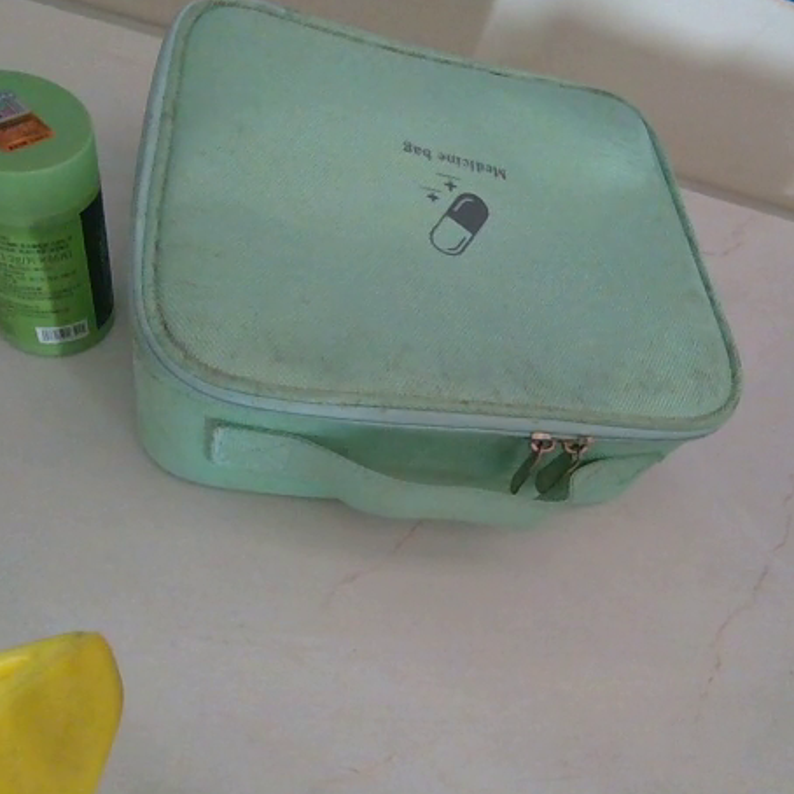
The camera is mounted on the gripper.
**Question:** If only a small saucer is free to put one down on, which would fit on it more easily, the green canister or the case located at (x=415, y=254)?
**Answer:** The green canister.

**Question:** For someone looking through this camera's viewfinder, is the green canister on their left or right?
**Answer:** Left.

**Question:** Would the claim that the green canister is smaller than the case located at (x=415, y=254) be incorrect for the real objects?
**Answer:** No.

